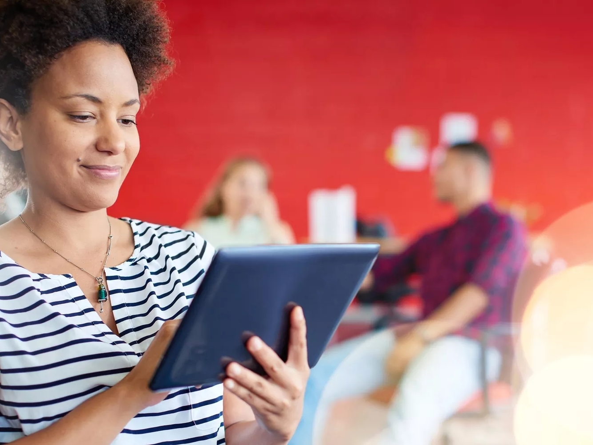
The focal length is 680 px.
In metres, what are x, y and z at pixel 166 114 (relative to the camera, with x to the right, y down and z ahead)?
(-0.92, -0.76, 4.82)

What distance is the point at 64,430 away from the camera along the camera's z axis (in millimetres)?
865

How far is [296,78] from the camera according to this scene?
4.78 meters

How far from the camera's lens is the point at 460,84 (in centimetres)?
477

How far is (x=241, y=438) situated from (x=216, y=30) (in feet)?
13.4

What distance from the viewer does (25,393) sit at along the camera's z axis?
2.94ft

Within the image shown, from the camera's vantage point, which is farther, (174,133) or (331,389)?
(174,133)

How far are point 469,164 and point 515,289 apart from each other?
629 mm

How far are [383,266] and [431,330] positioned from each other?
24.2 inches

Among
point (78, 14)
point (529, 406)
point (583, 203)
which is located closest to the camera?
point (78, 14)

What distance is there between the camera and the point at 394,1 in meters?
4.74

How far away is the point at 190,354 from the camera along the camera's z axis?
792 millimetres

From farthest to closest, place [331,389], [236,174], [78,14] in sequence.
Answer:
1. [236,174]
2. [331,389]
3. [78,14]

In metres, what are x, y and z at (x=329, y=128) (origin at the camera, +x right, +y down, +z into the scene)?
(0.24, -0.66, 4.80)

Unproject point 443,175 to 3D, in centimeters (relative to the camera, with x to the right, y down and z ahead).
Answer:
(69, -22, 318)

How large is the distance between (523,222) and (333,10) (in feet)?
6.60

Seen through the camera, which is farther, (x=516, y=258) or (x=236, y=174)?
(x=236, y=174)

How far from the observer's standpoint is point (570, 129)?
4763 mm

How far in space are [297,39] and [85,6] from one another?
3890mm

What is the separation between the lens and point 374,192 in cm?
482

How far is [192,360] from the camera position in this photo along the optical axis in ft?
2.63

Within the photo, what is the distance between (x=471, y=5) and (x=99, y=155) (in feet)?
14.1

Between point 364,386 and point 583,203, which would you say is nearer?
point 364,386
